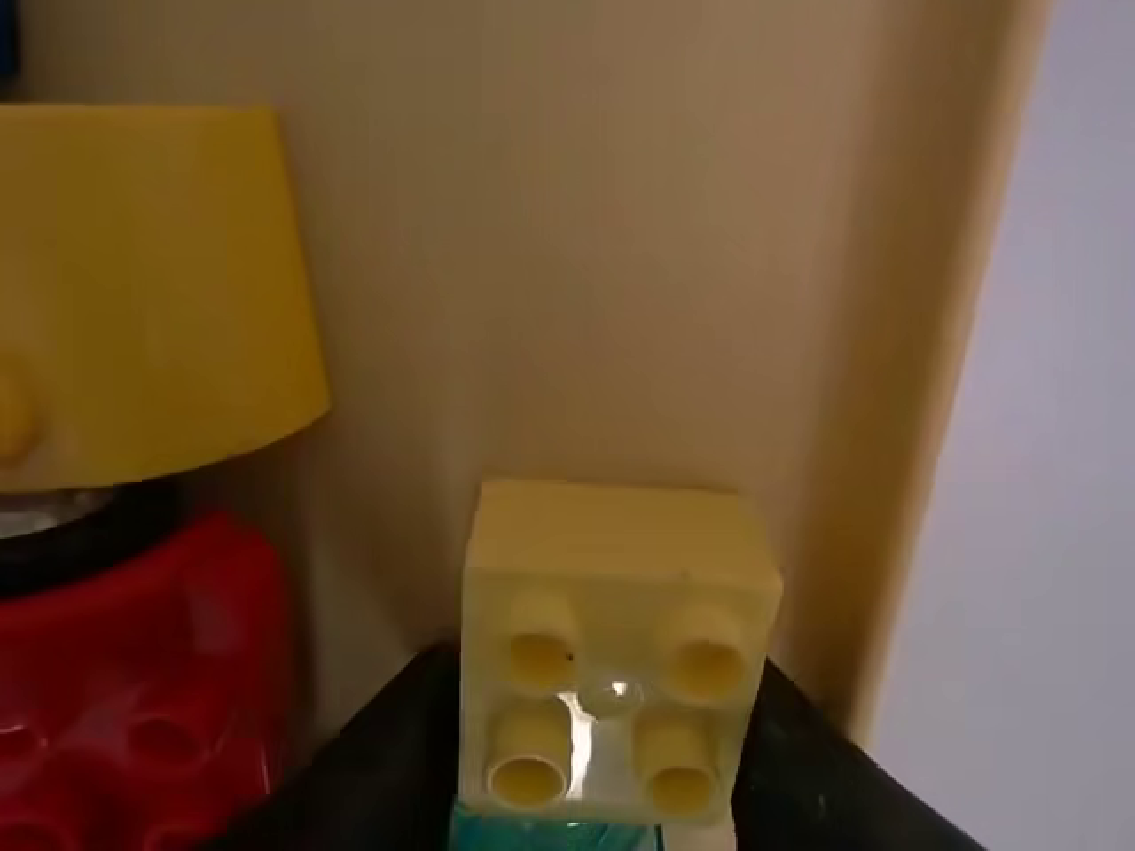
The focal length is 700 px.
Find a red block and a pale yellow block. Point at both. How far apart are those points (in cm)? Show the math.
Red block: pixel (149, 683), depth: about 6.7 cm
Pale yellow block: pixel (612, 612), depth: about 7.2 cm
Gap in the image plane: about 4.6 cm
Depth gap = 7.2 - 6.7 = 0.5 cm
Total distance = sqrt(gap in the image plane^2 + depth gap^2) = sqrt(4.6^2 + 0.5^2) = 4.6 cm
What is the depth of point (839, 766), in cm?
6.1
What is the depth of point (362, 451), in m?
0.08
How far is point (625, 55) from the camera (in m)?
0.07
